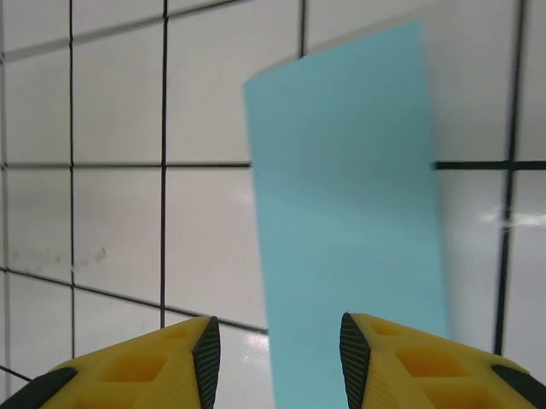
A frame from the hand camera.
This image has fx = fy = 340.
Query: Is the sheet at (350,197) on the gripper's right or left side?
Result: right
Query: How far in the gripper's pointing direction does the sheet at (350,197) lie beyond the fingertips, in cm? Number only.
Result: 9.4
